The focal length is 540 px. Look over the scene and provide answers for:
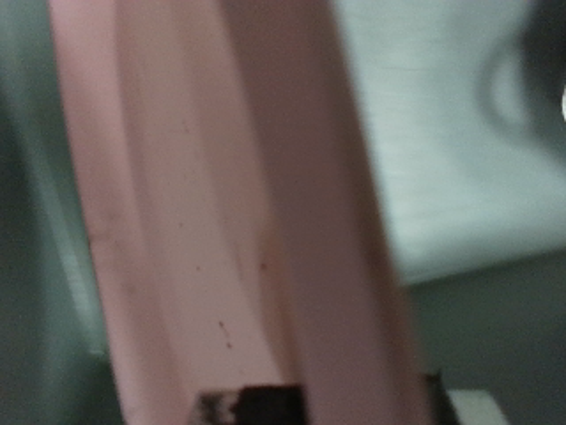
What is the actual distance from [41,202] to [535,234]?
0.20m

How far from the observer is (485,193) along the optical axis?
0.750ft

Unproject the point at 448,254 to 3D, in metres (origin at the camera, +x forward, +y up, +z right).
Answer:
(0.233, -0.018, 0.067)

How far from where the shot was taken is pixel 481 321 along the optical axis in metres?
0.20

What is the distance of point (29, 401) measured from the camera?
0.612ft

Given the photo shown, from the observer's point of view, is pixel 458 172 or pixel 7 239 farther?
pixel 458 172

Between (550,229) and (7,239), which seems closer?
(7,239)

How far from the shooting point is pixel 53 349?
205 mm

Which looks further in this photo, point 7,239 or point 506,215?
point 506,215

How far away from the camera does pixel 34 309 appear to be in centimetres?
19.7

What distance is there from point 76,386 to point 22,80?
0.12 m

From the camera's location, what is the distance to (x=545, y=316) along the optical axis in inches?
7.51

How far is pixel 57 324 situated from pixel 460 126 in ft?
0.58

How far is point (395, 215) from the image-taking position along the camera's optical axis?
22.7cm

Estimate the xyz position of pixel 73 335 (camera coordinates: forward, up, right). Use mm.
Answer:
(218, -50, -87)

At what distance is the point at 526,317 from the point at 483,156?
0.226 feet

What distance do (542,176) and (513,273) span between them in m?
0.04

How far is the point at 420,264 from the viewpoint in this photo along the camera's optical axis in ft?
0.76

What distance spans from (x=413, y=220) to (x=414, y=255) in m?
0.02

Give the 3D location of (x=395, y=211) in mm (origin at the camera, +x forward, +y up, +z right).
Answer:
(227, 0, 43)

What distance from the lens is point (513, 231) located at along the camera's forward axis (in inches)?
9.18
